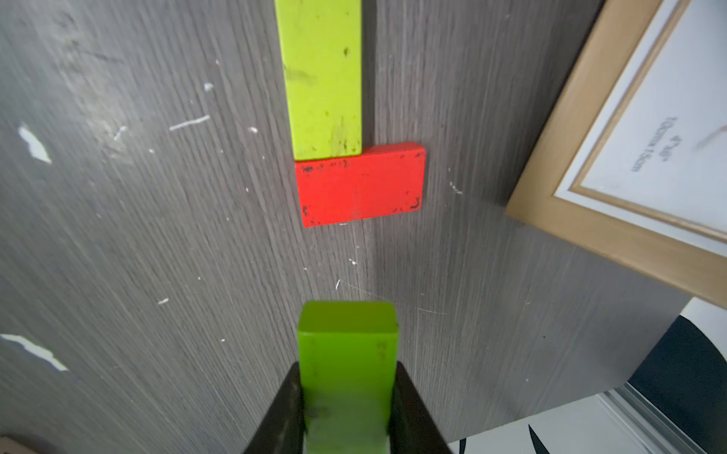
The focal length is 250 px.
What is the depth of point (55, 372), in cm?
14.6
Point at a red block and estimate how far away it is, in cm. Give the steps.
Position in the image: (372, 185)
Edge pixels: (298, 193), (423, 174)
Span in the image = sqrt((423 - 298)^2 + (193 - 174)^2) = 126 px
True span ≈ 6.0 cm
Distance = focal length * true span / span in the image = 250 * 6.0 / 126 = 11.9 cm
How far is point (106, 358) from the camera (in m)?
0.149
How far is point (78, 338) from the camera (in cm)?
14.0
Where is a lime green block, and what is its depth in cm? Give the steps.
Position in the image: (319, 25)
Edge pixels: (284, 80), (360, 79)
Span in the image = sqrt((360 - 284)^2 + (80 - 79)^2) = 76 px
True span ≈ 2.9 cm
Distance = focal length * true span / span in the image = 250 * 2.9 / 76 = 9.5 cm
